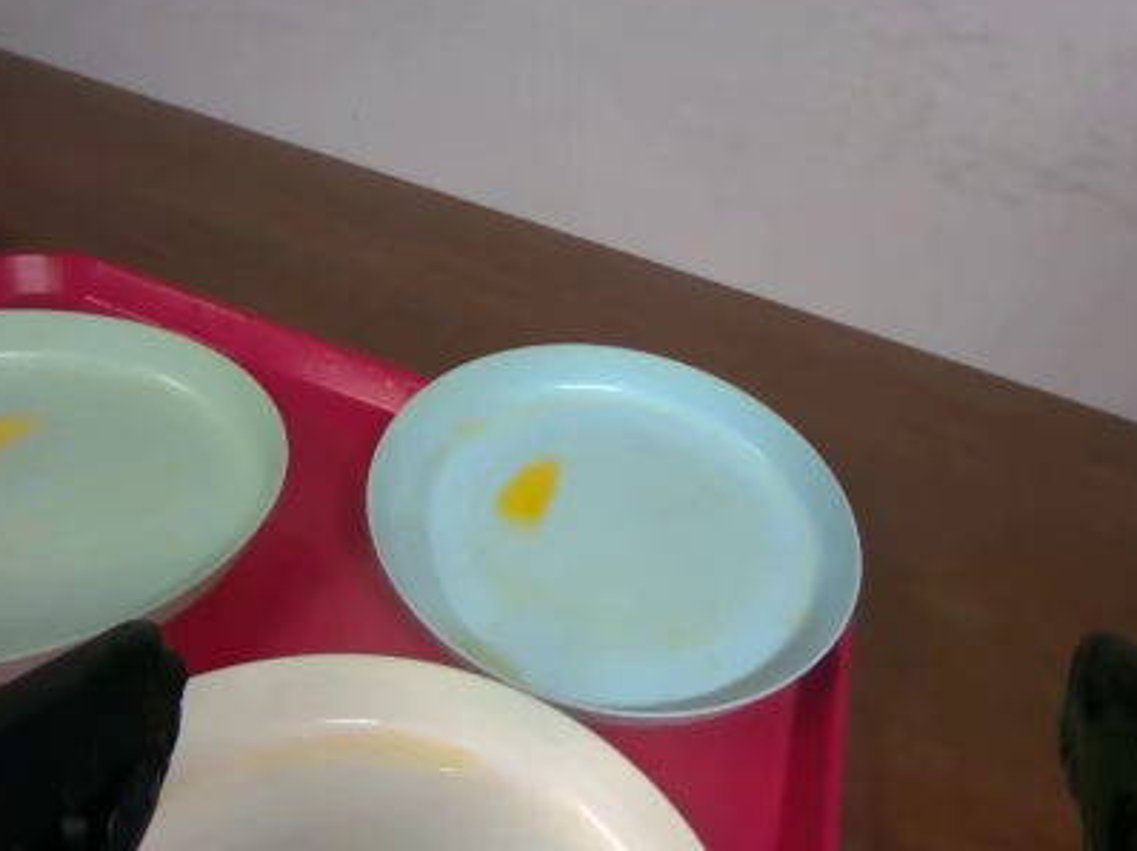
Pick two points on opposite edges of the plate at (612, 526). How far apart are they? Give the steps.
Physical span ≈ 18.4 cm
Opposite edges: (384, 439), (843, 622)
Apparent span = √((843 − 384)² + (622 − 439)²) = 494 px
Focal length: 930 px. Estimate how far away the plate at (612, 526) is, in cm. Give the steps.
Distance = focal length × physical span ÷ apparent span = 930 × 18.4 ÷ 494 = 34.6 cm
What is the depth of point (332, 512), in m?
0.350
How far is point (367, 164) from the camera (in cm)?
67.2
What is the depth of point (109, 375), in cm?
38.2
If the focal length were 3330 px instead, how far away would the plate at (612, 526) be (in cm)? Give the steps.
Distance = focal length × physical span ÷ apparent span = 3330 × 18.4 ÷ 494 = 124.0 cm
